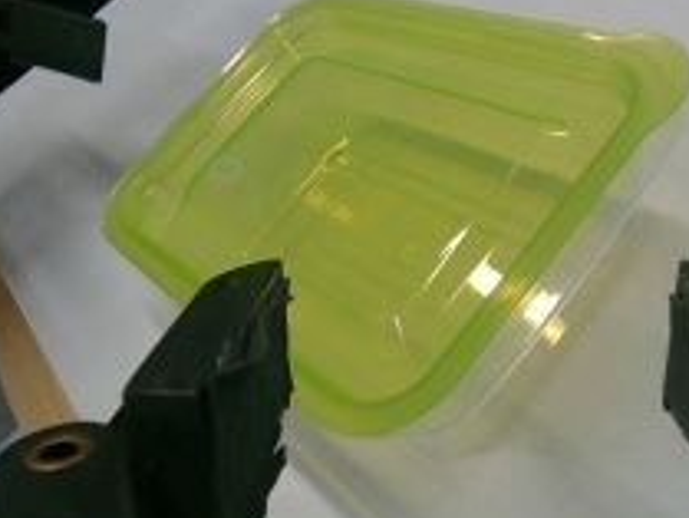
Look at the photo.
> How far apart are the container near [393, 193] and the spot at [515, 321] in real space, point to point? Measure in centimeters.
7.3 cm
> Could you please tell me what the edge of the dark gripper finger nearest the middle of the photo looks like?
Ragged and worn
> Work out whether the spot at [367, 430] or the container near [393, 193] is the more distant one.
The container near [393, 193] lies farther out.
> Judging from the image, how far is the spot at [367, 430] from the spot at [581, 51]? Measure in centimeters.
Around 10.1 cm.
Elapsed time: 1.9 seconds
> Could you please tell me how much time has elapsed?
The elapsed time is 1.9 seconds.
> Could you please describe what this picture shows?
A clear plastic container with a translucent lime-green lid sits on a pale surface, with dark gripper fingers in the foreground.
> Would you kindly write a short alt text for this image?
Plastic food container with a green lid seen between dark gripper fingers.
